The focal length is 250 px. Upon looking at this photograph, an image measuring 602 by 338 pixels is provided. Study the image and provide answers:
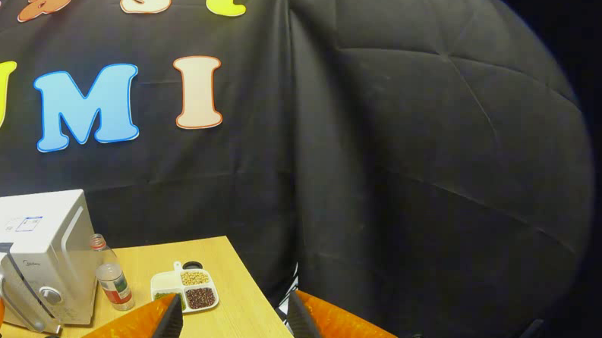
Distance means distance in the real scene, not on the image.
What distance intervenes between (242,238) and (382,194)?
2.013 feet

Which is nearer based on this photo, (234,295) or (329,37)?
(234,295)

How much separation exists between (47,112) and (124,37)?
38.8 centimetres

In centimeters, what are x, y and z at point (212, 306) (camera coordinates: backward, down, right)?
(-43.1, 34.6, -17.8)

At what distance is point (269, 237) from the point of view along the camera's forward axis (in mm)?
1017

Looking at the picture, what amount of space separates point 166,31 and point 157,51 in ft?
0.326

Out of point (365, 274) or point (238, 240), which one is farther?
point (238, 240)

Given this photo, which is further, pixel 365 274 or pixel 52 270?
pixel 365 274

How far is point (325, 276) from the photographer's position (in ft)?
2.582

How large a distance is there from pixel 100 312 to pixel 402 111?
89.4 centimetres

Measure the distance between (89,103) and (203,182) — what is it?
51.9cm

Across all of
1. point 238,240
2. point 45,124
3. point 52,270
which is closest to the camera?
point 52,270

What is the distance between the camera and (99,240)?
1.057 feet

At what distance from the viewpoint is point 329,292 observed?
0.771 meters

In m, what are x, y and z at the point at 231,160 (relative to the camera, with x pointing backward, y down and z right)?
(-0.867, -0.038, -0.251)

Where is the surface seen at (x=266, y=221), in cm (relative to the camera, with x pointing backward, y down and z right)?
(-99.3, 25.1, -14.2)

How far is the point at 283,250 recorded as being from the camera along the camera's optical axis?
3.520 feet

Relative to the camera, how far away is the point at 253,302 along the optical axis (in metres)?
0.487

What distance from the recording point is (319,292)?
0.801 meters

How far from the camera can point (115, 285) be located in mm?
341

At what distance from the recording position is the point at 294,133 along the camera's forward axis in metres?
0.889

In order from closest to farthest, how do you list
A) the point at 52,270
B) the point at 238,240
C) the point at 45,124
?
the point at 52,270
the point at 45,124
the point at 238,240

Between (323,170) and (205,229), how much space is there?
50.8 centimetres
